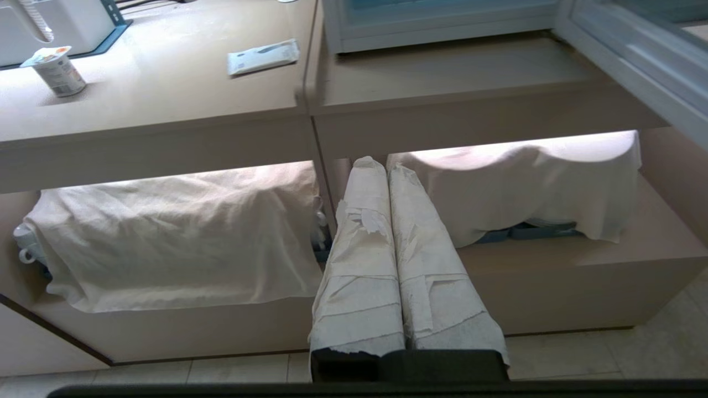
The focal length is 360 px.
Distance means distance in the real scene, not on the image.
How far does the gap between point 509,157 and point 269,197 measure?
0.517 metres

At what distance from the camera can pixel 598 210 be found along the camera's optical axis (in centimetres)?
76.2

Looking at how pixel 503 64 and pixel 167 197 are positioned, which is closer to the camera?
pixel 503 64

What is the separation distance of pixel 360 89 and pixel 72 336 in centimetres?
109.8

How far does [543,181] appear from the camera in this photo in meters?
0.753

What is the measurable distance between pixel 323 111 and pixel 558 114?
1.110ft

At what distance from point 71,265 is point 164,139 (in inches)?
23.98

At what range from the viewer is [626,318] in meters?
1.034

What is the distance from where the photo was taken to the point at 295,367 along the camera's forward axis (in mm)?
1123

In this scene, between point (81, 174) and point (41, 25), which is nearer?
point (81, 174)

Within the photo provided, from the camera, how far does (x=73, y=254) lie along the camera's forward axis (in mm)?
875

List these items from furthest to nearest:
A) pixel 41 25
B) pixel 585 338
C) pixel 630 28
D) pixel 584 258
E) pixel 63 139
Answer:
pixel 585 338 → pixel 584 258 → pixel 41 25 → pixel 63 139 → pixel 630 28

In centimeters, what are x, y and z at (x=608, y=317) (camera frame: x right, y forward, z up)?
(72.7, 103.0, -34.3)

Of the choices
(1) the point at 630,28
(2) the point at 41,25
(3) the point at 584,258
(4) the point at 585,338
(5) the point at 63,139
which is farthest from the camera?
(4) the point at 585,338

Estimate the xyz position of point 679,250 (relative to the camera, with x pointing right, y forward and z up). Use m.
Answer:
(0.749, 0.829, -0.121)

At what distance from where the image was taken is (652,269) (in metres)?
0.848

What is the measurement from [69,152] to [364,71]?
1.510ft

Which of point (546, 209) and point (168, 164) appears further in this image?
point (546, 209)

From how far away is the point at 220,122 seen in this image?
509mm

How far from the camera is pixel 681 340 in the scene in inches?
41.82

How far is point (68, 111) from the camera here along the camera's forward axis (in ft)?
1.846

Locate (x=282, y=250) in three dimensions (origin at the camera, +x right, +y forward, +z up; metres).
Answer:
(-0.168, 0.825, -0.119)

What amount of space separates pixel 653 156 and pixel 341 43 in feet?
3.000
